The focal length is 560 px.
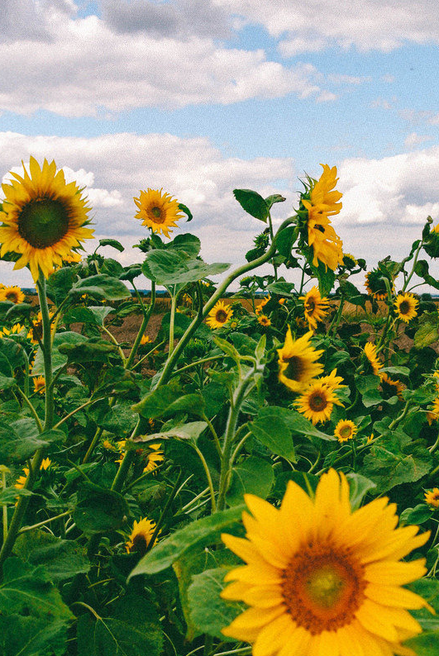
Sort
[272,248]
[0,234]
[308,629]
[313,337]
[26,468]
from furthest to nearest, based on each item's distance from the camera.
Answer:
1. [313,337]
2. [26,468]
3. [0,234]
4. [272,248]
5. [308,629]

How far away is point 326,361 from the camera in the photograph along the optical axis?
232 cm

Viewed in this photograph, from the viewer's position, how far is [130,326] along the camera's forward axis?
421cm

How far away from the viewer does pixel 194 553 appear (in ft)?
2.65

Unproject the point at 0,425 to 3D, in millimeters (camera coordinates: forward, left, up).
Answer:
(1115, 433, -194)

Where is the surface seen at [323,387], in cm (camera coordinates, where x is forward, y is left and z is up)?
(215, -41, -23)

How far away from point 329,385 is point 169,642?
1.14 metres

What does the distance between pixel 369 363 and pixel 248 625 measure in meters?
2.04

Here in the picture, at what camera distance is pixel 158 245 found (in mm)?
1534

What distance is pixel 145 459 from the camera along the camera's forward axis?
4.42 feet

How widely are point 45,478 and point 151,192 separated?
169 cm

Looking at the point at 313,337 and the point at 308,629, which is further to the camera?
the point at 313,337

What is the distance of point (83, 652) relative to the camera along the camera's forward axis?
1067 mm

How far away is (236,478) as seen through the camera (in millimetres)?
871

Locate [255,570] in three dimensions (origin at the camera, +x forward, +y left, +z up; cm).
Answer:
(59, -4, -26)

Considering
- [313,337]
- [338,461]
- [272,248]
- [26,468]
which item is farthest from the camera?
[313,337]

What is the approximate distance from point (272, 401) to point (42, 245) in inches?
25.6

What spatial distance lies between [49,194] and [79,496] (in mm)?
686

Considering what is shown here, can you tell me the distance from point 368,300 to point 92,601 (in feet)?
8.16

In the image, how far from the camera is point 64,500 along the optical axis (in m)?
1.58

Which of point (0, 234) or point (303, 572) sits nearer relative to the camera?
point (303, 572)

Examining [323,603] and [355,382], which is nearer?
[323,603]

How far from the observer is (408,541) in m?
0.58
